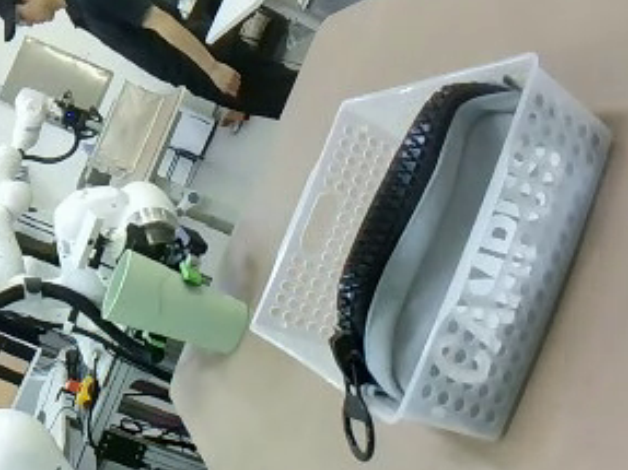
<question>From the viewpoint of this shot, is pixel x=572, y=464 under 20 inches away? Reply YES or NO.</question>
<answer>YES</answer>
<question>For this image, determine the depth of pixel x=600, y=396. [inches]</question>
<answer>15 inches.</answer>
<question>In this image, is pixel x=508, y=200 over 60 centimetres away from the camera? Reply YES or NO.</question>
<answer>NO</answer>
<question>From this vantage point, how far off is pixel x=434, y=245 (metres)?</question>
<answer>0.44 metres.</answer>
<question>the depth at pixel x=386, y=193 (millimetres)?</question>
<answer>It's 447 millimetres away.</answer>
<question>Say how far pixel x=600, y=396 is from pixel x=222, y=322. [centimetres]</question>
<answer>Around 61 centimetres, point to point.</answer>
